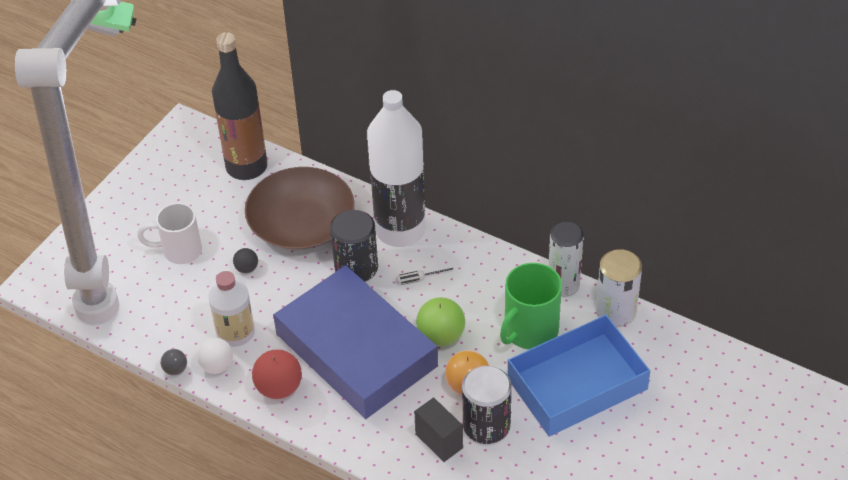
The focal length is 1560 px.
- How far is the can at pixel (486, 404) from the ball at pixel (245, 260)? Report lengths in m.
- around 0.53 m
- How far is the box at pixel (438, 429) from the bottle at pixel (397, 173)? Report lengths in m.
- around 0.44 m
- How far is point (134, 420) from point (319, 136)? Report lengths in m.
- around 0.75 m
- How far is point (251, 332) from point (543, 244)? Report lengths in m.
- around 0.88 m
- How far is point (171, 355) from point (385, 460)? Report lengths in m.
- around 0.38 m
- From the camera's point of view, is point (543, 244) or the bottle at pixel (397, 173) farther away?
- point (543, 244)
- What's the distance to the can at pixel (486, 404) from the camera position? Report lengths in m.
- around 2.31 m
